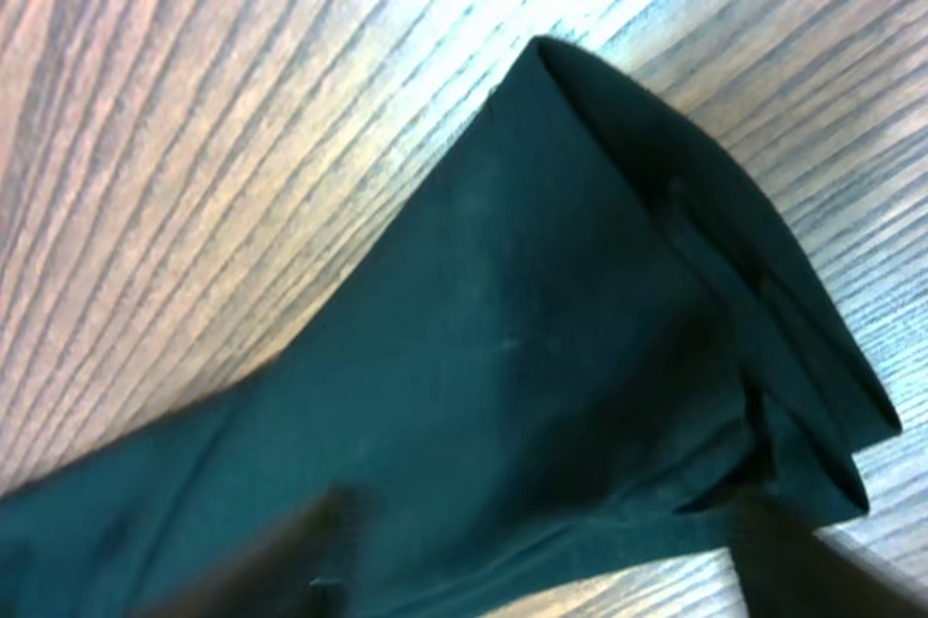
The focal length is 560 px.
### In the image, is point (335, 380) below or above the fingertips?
above

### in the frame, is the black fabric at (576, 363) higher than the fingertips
yes

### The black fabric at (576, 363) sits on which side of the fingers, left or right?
right

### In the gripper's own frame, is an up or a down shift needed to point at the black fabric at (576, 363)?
down

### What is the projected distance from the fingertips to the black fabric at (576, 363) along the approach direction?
8.9cm

